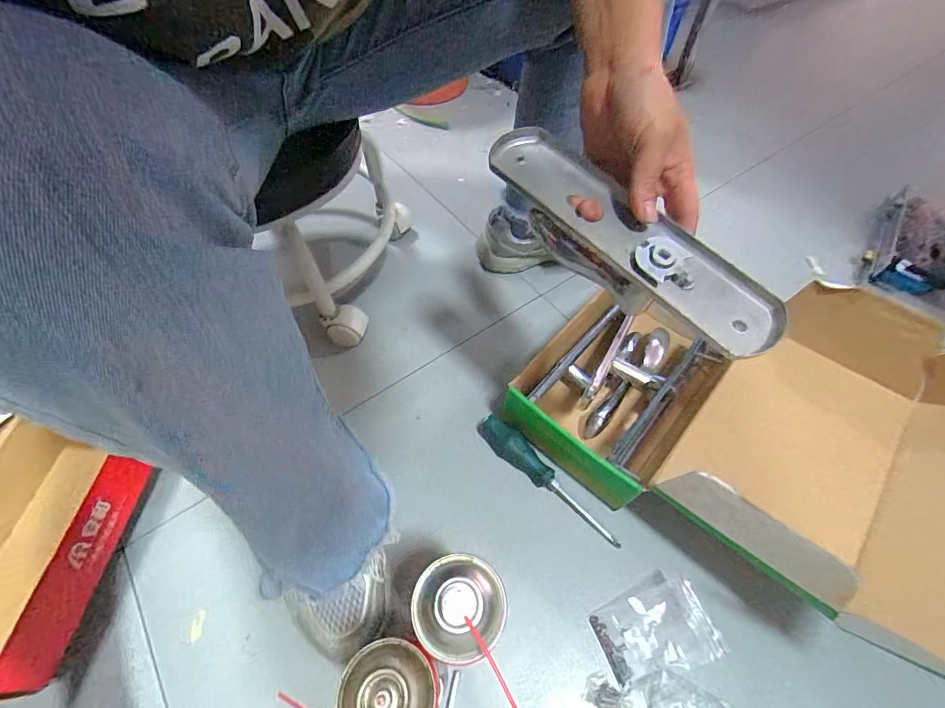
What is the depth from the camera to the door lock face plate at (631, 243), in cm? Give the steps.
Opposite edges: (497, 139), (774, 344)
Real span across the view ≈ 24.5 cm
Span in the image = √((774 - 497)² + (344 - 139)²) = 345 px
Focal length ≈ 430 px
Depth = focal length × real span / span in the image = 430 × 24.5 / 345 = 30.5 cm
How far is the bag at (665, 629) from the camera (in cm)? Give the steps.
Opposite edges: (603, 653), (703, 607)
Real span across the view ≈ 10.4 cm
Span in the image = √((703 - 603)² + (653 - 607)²) = 110 px
Depth = focal length × real span / span in the image = 430 × 10.4 / 110 = 40.7 cm
